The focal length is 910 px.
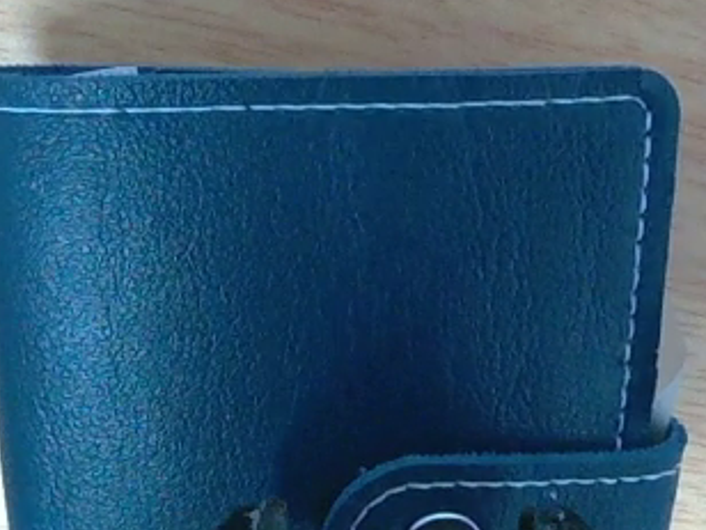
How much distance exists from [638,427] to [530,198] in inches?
1.19

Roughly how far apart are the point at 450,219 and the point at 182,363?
0.107 ft

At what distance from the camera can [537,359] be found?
0.100 meters

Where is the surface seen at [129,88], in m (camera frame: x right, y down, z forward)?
(-0.023, -0.018, 0.092)

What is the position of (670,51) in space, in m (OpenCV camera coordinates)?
(0.039, -0.026, 0.108)

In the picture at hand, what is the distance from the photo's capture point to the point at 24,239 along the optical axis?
0.318 ft

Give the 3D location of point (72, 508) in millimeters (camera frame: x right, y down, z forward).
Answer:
(-31, 27, 103)

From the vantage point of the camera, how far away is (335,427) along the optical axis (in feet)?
0.328

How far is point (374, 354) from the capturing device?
9.8 centimetres

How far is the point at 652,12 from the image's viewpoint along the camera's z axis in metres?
0.106

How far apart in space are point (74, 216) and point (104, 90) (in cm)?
1.3

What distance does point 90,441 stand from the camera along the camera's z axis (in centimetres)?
10.1

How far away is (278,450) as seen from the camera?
3.95 inches

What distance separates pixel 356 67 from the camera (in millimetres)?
108

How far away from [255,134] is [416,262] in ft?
0.071

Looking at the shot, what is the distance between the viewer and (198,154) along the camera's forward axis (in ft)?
0.307

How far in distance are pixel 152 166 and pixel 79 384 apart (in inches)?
1.00
